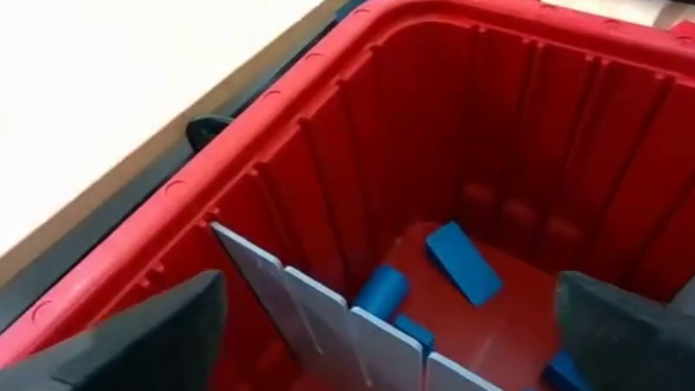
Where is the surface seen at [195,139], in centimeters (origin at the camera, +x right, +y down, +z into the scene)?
(-16.5, -6.1, 49.8)

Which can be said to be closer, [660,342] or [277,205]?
[660,342]

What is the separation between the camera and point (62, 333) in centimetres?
15.6

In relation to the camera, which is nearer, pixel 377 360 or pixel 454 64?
pixel 377 360

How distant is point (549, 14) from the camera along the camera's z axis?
0.233 metres

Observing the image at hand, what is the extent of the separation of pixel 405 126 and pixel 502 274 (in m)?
0.151

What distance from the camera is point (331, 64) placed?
237 mm

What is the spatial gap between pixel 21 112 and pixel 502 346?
1.839 ft

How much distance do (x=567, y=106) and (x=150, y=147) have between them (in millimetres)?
391

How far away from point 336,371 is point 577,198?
18.7cm

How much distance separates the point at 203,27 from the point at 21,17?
301 mm

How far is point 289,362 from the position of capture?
307 mm

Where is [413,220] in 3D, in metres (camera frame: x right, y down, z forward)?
(0.057, 0.022, 0.395)

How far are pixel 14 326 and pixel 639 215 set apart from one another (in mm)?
313

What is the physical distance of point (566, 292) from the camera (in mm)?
100

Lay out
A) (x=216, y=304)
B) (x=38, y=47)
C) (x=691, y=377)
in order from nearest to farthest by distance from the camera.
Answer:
(x=691, y=377) → (x=216, y=304) → (x=38, y=47)

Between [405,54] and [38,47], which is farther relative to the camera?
[38,47]

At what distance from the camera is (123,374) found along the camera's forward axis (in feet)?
0.210

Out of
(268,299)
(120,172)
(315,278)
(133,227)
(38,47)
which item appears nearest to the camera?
(133,227)

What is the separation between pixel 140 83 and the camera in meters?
0.525

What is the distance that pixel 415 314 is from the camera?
354 millimetres

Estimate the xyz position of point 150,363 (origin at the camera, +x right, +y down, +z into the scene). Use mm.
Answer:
(-31, 27, 71)

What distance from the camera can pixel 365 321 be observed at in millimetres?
164
